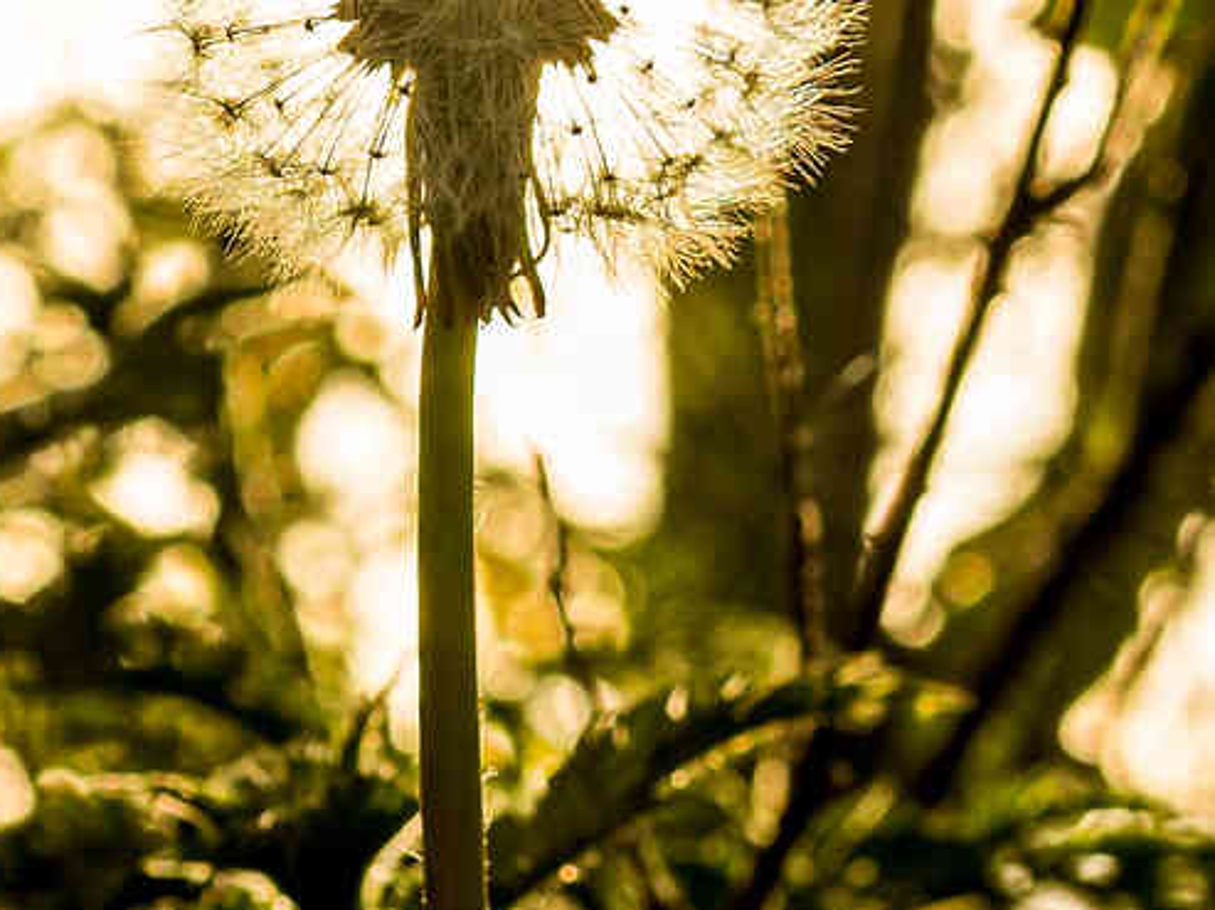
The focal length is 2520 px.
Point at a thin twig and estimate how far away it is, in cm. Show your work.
Location: (792, 430)
Edges: (767, 213), (812, 662)
Size in the image = √((812 − 767)² + (662 − 213)²) = 451 px
Real size ≈ 3.9 cm
Depth = focal length × real size ÷ size in the image = 2520 × 3.9 ÷ 451 = 21.8 cm
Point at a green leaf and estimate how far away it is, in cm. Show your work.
Location: (656, 755)
Edges: (489, 849), (888, 672)
Size in the image = √((888 − 489)² + (849 − 672)²) = 436 px
Real size ≈ 3.4 cm
Depth = focal length × real size ÷ size in the image = 2520 × 3.4 ÷ 436 = 19.7 cm
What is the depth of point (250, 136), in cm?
19.6
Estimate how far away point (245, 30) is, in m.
0.194
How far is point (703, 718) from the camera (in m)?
0.195
